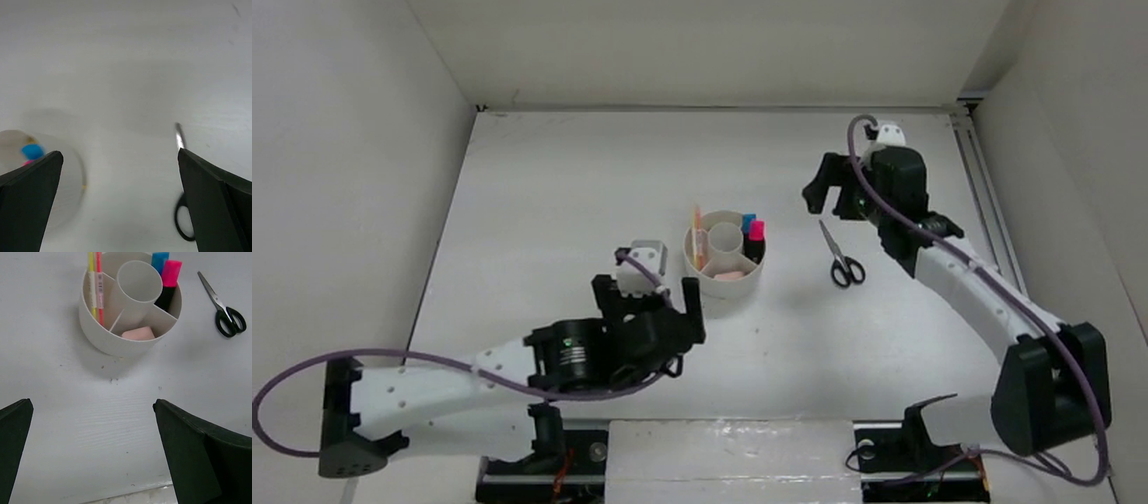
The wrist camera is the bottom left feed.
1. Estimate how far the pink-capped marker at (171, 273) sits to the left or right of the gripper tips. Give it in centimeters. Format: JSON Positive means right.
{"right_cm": 10.6}
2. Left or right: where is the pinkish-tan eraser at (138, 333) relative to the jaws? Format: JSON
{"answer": "right"}
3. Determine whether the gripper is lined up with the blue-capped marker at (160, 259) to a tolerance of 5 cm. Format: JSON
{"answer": false}
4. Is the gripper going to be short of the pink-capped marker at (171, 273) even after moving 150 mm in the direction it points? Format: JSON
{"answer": true}
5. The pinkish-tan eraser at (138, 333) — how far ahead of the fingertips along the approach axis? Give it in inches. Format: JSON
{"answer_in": 6.5}
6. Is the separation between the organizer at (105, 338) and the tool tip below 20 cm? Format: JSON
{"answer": true}
